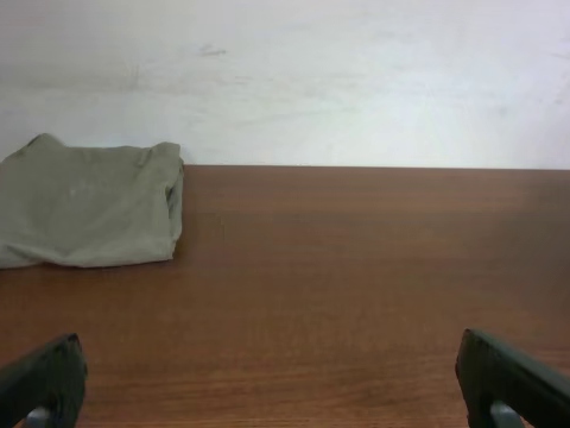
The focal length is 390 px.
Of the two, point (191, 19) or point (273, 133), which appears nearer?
point (191, 19)

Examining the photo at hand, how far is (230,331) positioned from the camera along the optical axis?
32.8cm

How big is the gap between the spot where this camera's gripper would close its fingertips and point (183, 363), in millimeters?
229

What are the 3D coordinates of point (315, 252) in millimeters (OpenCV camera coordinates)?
(34, 43, 435)

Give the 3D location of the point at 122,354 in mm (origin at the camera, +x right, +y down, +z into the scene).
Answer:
(-128, 111, 298)

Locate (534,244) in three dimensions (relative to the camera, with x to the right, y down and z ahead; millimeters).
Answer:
(306, 37, 477)

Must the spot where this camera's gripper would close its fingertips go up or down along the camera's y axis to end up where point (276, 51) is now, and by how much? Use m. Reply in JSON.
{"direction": "up", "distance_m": 0.267}

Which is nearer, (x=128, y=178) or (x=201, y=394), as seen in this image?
(x=201, y=394)

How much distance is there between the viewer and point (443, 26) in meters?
0.56

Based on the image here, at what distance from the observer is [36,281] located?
36.5 cm

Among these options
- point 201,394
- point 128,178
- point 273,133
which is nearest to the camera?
point 201,394

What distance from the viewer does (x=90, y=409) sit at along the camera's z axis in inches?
10.12

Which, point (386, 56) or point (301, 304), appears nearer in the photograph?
point (301, 304)

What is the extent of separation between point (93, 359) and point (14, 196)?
10.65 inches

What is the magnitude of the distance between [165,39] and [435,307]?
482mm

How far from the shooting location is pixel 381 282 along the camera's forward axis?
396 millimetres

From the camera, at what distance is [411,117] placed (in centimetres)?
62.0

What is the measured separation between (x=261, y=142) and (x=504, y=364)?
1.856ft

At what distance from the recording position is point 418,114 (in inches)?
24.35

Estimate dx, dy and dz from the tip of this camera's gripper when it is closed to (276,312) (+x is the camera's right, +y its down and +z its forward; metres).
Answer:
(-0.005, 0.055, 0.256)

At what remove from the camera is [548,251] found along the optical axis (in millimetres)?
463

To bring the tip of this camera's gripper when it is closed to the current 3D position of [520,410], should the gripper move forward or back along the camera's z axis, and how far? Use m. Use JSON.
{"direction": "back", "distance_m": 0.022}

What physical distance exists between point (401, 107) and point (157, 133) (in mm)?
386

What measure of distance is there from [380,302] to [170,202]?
0.27 m

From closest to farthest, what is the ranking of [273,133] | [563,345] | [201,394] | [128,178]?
[201,394] → [563,345] → [128,178] → [273,133]

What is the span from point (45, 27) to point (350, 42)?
16.64 inches

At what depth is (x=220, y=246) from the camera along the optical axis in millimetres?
434
